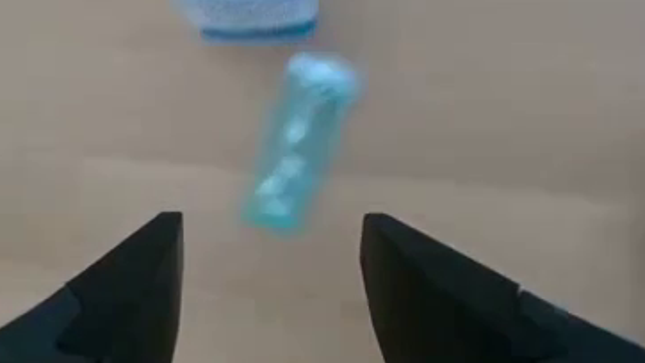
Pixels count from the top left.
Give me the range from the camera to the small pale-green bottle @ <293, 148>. Close to 22.1cm.
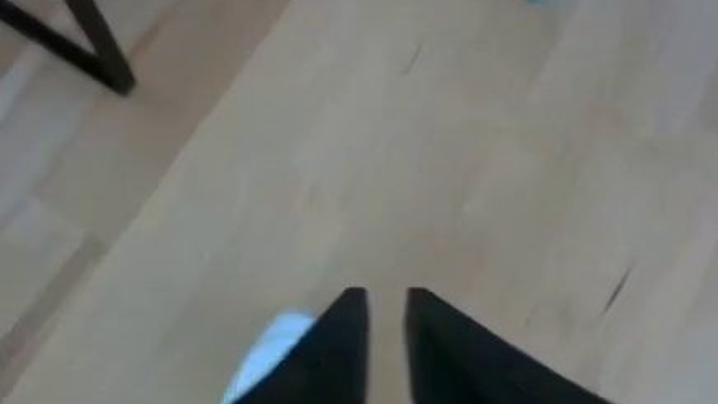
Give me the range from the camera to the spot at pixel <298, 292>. Close to 26.9cm.
